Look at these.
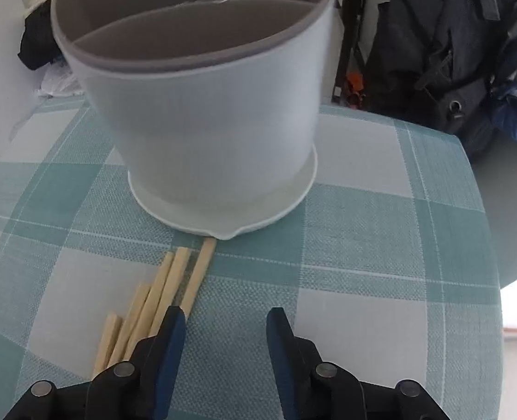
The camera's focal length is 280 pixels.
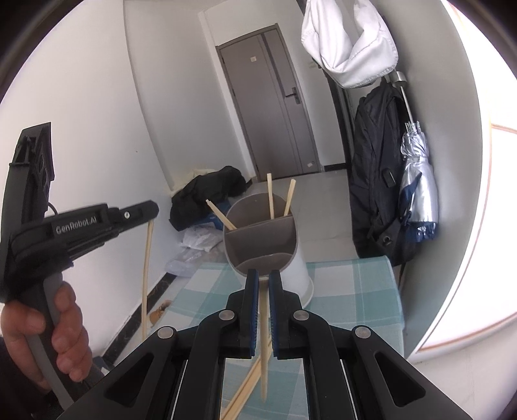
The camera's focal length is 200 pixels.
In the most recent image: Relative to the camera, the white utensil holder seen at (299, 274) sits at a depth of 276mm.
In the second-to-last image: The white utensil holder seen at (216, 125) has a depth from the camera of 90mm.
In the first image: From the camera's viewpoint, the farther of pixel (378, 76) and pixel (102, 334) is pixel (378, 76).
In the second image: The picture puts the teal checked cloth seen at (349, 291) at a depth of 301mm.
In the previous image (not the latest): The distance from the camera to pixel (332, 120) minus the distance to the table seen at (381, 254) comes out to 64mm.
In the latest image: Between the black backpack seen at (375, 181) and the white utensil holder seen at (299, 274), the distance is 245mm.
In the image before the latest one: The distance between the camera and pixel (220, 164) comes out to 106mm.
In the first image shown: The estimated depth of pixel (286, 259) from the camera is 147mm.
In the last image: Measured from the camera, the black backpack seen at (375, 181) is 349mm away.
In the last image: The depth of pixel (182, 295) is 400mm.
